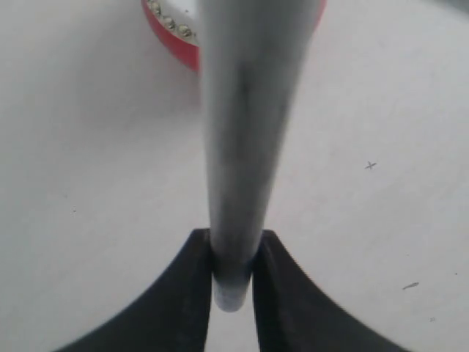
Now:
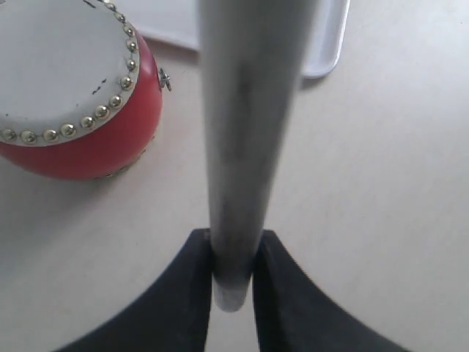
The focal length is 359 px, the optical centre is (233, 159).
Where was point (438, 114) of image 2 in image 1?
out of view
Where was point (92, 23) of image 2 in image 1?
out of view
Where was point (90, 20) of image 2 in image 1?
out of view
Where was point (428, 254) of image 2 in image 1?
out of view
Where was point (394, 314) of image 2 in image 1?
out of view
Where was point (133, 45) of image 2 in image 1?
out of view
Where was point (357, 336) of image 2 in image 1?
on the gripper
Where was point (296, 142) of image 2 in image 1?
[451, 83]
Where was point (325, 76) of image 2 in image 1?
out of view
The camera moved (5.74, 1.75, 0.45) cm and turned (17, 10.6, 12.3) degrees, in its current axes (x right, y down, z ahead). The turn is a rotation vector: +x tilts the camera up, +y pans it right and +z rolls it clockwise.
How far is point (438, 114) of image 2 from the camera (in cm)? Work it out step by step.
In image 1: out of view, so can't triangulate
Depth ≈ 36.8 cm
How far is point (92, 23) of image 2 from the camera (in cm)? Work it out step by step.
In image 1: out of view, so can't triangulate
Depth ≈ 25.1 cm
